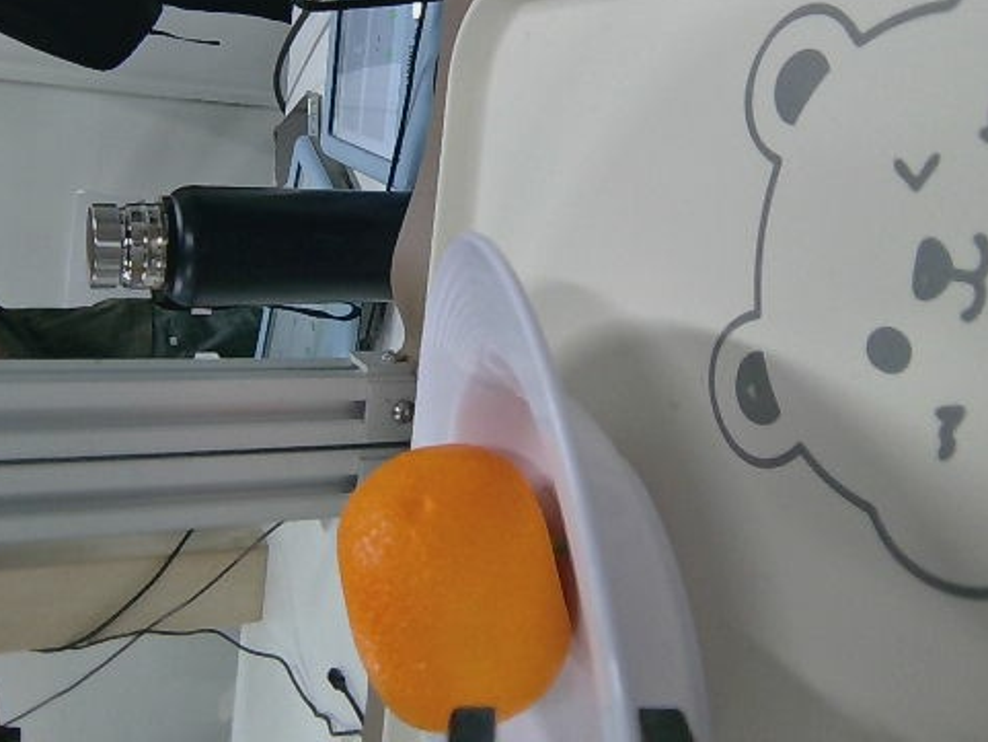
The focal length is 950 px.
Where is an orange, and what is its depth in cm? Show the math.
Position in the image: (450, 584)
Opposite edges: (348, 608), (559, 563)
Apparent size = sqrt((559 - 348)**2 + (608 - 563)**2) = 216 px
Actual size ~ 4.8 cm
Depth = focal length * actual size / apparent size = 950 * 4.8 / 216 = 21.1 cm
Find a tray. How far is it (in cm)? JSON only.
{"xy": [687, 167], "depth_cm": 24.7}
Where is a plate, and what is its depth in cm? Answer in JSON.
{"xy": [594, 537], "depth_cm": 17.4}
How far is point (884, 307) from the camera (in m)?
0.188
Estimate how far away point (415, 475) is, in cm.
22.1
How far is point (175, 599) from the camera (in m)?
1.056
